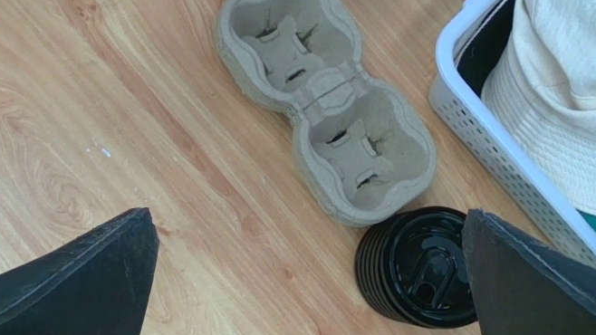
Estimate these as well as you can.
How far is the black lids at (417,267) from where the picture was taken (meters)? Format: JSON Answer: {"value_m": 0.437}
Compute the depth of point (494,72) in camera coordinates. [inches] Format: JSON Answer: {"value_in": 21.0}
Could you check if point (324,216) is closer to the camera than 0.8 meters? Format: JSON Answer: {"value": true}
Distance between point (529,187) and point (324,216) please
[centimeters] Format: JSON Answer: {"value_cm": 17.6}
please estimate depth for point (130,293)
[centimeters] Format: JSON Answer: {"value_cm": 13.0}
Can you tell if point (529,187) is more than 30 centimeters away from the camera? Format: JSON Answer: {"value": true}
